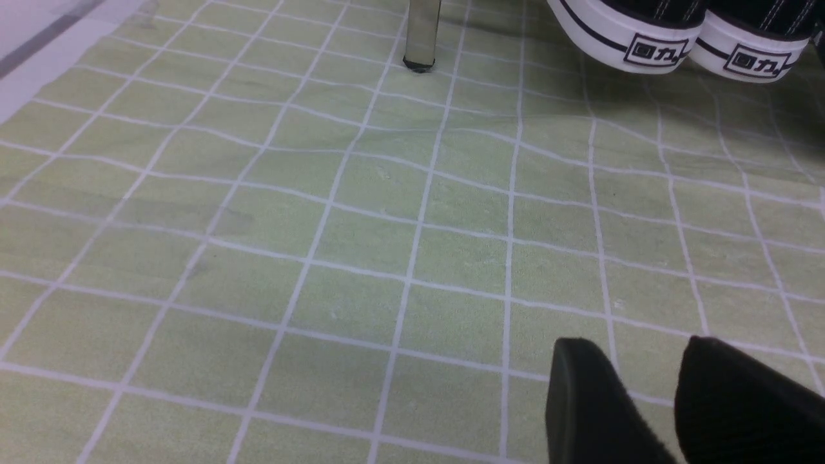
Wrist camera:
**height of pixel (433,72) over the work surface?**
approx. 0.0 inches

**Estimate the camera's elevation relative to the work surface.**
approx. 8.0 inches

